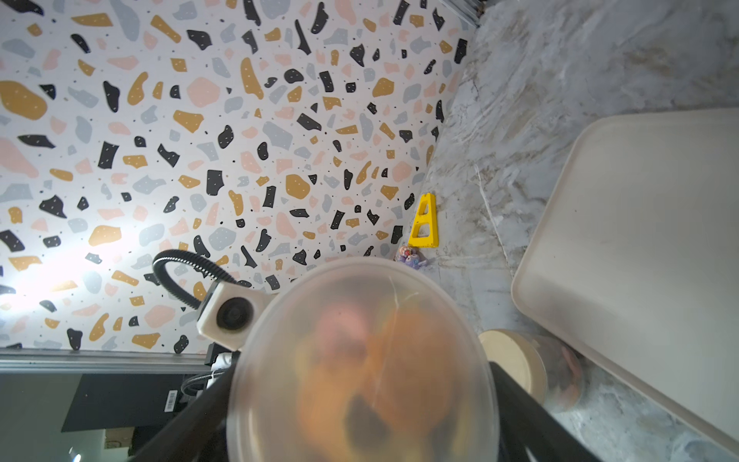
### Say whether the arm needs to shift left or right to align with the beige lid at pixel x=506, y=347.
Right

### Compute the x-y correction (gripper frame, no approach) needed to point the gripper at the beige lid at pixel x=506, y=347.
Right 15.7 centimetres, down 15.0 centimetres

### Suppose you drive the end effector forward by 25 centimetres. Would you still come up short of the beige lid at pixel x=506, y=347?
No

